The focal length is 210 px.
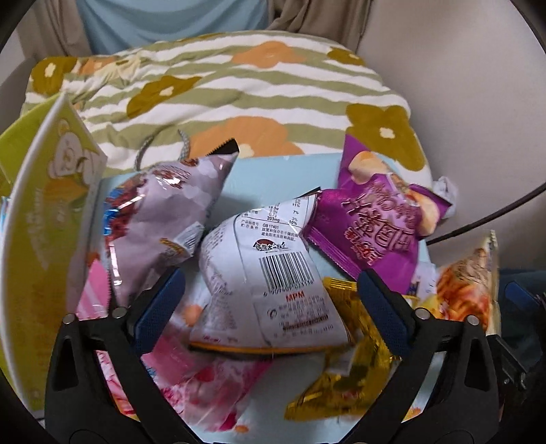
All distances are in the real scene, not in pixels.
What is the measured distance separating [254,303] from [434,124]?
0.893 meters

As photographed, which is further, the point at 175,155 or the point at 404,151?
the point at 404,151

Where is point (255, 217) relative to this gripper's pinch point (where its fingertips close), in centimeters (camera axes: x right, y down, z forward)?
(-1.0, -3.1, -0.3)

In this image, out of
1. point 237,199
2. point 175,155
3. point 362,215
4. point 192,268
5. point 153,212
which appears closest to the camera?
point 153,212

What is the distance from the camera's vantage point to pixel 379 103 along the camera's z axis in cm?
55.8

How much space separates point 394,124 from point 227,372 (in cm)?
67.7

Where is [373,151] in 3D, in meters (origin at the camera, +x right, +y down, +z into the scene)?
(0.262, -0.152, 0.481)

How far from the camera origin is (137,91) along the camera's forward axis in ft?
1.717

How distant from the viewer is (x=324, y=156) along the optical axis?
0.242m

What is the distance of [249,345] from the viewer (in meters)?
0.104

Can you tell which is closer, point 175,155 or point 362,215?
point 362,215

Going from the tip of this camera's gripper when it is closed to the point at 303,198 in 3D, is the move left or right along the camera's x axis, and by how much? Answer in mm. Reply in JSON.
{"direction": "right", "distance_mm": 21}

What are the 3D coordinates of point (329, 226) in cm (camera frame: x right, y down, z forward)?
(4.1, 1.2, 14.4)

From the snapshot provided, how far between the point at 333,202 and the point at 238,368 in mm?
130

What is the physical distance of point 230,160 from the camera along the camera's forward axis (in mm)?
127

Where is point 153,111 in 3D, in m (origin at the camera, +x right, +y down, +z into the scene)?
(-0.314, -0.262, 0.446)

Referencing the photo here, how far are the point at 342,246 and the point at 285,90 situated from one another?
0.572 meters

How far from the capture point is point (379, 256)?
0.445ft

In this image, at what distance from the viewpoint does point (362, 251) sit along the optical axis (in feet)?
0.452

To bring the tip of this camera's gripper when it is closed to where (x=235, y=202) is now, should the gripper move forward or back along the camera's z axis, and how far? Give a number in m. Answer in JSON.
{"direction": "forward", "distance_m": 0.073}

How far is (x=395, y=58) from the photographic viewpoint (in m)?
0.673

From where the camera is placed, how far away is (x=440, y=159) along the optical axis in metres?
0.600

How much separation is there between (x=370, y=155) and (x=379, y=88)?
0.692 metres

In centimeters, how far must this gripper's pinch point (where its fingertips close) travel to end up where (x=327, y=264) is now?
7.6

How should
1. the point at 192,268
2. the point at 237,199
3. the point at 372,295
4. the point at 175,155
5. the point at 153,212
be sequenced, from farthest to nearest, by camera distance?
the point at 175,155
the point at 237,199
the point at 192,268
the point at 153,212
the point at 372,295

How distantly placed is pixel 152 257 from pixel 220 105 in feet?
1.683

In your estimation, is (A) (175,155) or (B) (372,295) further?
(A) (175,155)
